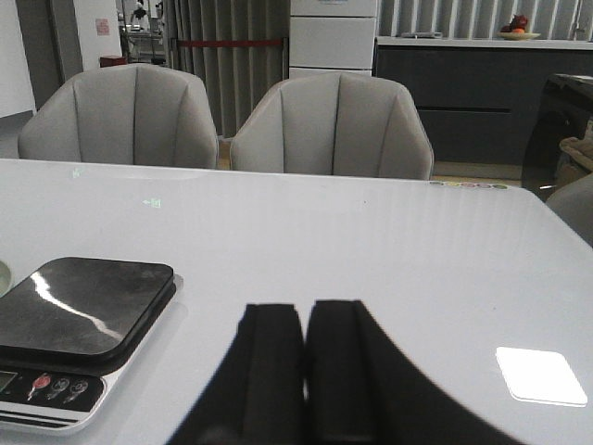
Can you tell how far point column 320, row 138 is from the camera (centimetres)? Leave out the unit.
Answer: 117
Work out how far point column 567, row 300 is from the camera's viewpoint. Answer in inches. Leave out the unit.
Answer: 19
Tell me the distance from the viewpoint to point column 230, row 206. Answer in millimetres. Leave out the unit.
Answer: 732
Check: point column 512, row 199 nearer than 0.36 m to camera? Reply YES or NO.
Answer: NO
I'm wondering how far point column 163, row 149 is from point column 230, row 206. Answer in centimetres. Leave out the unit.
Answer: 54
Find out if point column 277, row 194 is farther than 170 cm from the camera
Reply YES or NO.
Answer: NO
